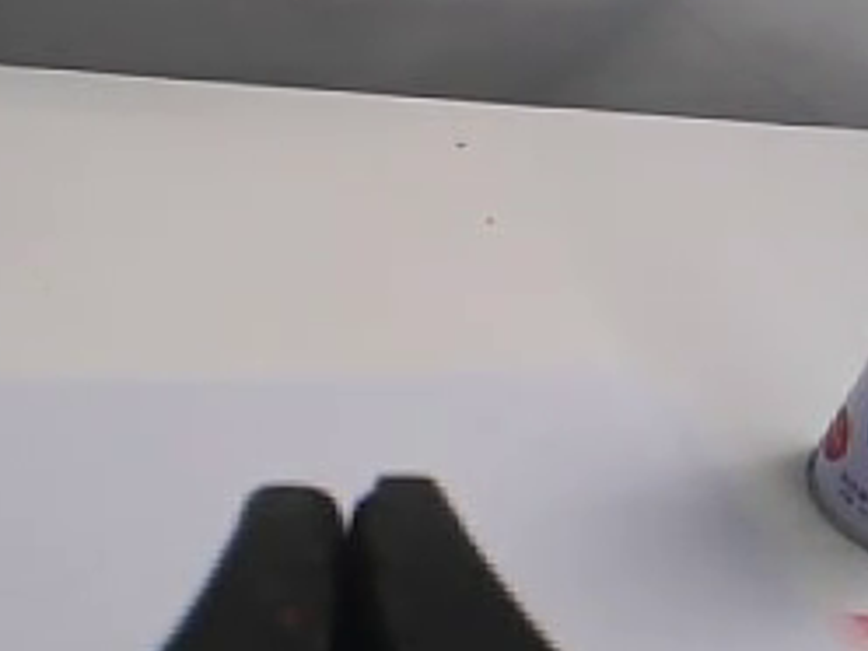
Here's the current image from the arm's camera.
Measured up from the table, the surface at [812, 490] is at 0 millimeters.
